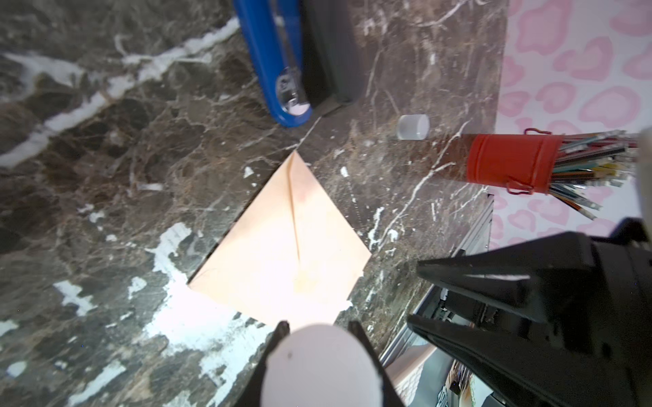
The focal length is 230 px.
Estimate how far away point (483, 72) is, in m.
0.392
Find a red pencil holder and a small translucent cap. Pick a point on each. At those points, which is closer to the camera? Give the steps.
Red pencil holder: pixel (511, 165), depth ~ 38.0 cm
Small translucent cap: pixel (413, 126), depth ~ 24.6 cm
Depths: 24.6 < 38.0
Answer: small translucent cap
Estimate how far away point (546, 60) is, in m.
0.450
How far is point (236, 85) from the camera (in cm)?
14.0
